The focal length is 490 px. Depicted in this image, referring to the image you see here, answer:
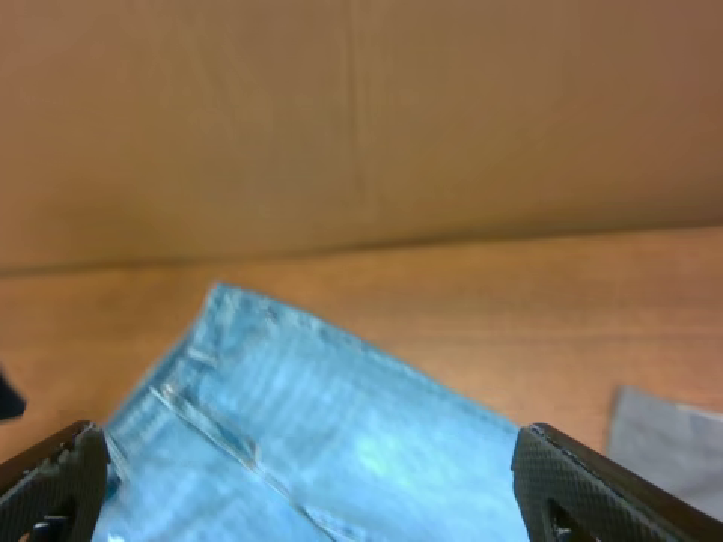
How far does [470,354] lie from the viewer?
65.7 centimetres

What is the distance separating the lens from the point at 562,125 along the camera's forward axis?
589 mm

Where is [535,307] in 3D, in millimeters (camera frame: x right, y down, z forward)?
(232, 50, 688)

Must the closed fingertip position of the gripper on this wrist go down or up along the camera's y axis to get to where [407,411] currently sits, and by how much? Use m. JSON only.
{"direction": "down", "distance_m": 0.141}

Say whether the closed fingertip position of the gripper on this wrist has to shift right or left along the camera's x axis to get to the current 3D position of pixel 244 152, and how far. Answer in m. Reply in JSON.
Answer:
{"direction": "left", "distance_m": 0.134}

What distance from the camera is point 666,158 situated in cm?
64.8

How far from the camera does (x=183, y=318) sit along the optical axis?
740 millimetres

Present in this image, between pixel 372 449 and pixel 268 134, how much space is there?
0.397 m

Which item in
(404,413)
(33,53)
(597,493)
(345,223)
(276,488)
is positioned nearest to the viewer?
(597,493)

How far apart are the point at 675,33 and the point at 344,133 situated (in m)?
0.336

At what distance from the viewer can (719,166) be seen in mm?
666

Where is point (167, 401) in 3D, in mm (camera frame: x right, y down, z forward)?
(-271, 183, 658)

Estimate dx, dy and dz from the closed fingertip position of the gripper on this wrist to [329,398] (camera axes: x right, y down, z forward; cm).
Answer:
(-3.3, 13.2, 54.5)

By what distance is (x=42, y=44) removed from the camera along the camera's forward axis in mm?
452

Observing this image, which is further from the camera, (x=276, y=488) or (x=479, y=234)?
(x=479, y=234)

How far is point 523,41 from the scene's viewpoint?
0.490m

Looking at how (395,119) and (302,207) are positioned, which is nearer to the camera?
(395,119)

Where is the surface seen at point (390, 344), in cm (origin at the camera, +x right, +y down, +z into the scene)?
(3.8, 10.0, 67.7)

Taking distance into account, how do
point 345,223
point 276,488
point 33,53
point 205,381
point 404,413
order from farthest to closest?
point 345,223 → point 205,381 → point 404,413 → point 276,488 → point 33,53

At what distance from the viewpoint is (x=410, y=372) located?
65.0 centimetres

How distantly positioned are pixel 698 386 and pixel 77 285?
912 millimetres

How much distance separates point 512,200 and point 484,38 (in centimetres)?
27.2

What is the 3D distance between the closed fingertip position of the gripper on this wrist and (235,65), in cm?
47.6

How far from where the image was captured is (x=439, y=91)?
20.95 inches

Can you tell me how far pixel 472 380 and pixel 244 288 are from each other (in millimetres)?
365

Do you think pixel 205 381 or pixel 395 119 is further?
pixel 205 381

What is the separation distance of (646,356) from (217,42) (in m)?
0.609
